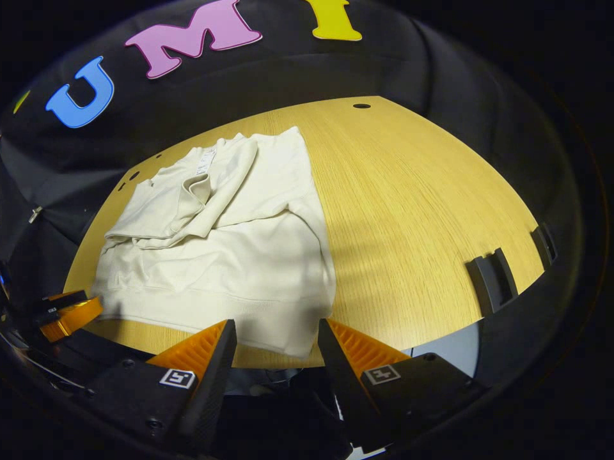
Looking through the camera, pixel [286, 299] is about 0.183 meters away.
Ranking pixel [143, 231] and pixel [218, 337] by depth, the farther comes out as pixel [143, 231].
As the crow flies, pixel [218, 337] to pixel [308, 264] is 0.114 meters.
The distance from the camera to pixel [178, 288] is 0.207 meters.
Pixel [115, 236] is at a depth of 0.262 meters.
